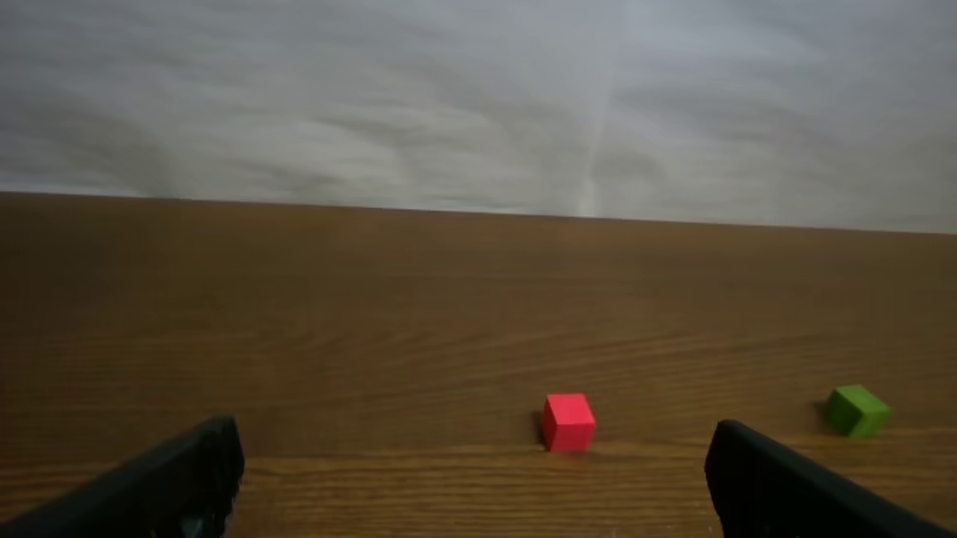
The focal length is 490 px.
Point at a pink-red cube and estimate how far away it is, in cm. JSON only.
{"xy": [568, 422], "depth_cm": 31.1}
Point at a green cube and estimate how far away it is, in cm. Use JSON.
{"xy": [857, 410], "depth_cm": 35.1}
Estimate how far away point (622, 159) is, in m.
0.649
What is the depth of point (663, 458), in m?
0.324
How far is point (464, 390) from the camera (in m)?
0.363
